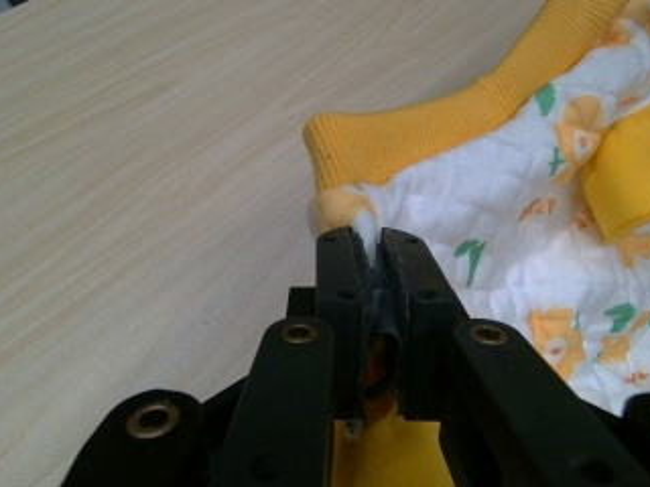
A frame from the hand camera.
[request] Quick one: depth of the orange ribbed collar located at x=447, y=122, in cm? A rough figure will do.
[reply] The depth is 11 cm.
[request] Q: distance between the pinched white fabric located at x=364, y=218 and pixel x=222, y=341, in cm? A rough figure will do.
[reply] Close to 11 cm.
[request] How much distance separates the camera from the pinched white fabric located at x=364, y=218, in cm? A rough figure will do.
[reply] Around 10 cm.
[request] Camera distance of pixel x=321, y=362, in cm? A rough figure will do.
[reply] That's 6 cm.
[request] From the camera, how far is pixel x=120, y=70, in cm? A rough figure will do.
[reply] Close to 25 cm.
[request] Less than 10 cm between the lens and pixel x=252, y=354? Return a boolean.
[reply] false
